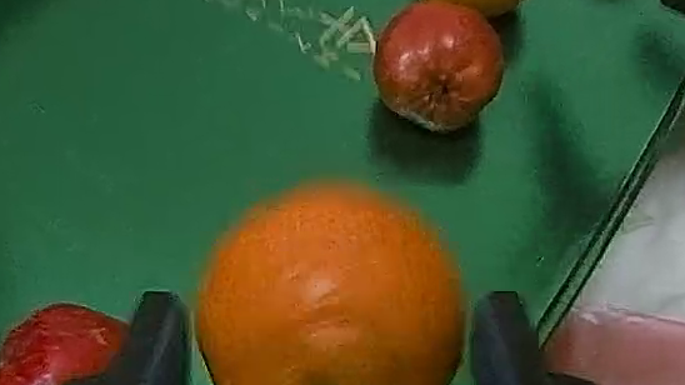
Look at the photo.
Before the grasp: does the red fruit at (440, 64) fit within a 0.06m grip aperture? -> yes
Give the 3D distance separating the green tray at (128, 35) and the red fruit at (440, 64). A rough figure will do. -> roughly 0.10m
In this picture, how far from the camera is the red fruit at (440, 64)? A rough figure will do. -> roughly 0.18m
